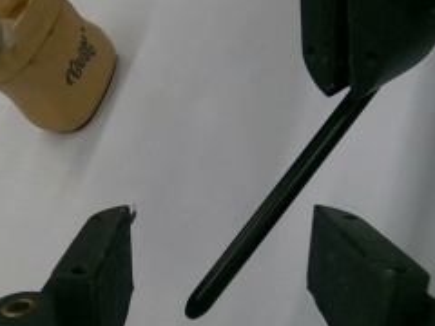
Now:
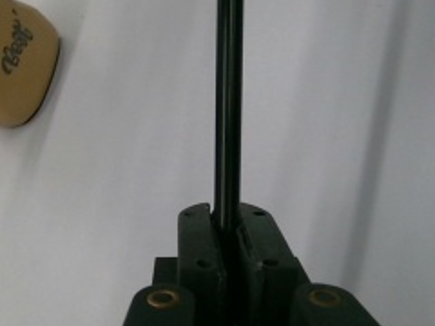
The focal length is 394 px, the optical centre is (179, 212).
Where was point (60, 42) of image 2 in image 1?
[117, 59]
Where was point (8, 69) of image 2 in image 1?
[70, 80]
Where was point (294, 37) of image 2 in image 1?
hidden
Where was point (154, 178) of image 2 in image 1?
[202, 194]
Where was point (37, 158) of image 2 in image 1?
[86, 164]
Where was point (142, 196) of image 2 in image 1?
[188, 209]
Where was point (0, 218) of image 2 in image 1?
[45, 216]
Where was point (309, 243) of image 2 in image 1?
hidden
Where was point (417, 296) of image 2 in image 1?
out of view
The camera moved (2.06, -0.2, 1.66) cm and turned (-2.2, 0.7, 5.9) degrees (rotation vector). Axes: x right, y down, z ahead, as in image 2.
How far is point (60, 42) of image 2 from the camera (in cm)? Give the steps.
Match in image 1: (117, 59)
Lens distortion: small
Without the rotation = (117, 59) rotated by (2.2, -0.7, -5.9) degrees = (95, 49)
Disparity in x = 95 - 60 = 35 px
Pixels from centre = 95 - 179 = -84 px
Depth = (focal length * move right - pixels from centre * move ahead) / disparity = (394 * 2.06 - (-84) * 1.66) / 35 = (811.64 - (-139.44)) / 35 = 951.08 / 35 = 27.2 cm
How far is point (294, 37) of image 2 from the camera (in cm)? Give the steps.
Match in image 1: hidden, so can't triangulate
Estimated depth ≈ 17.3 cm
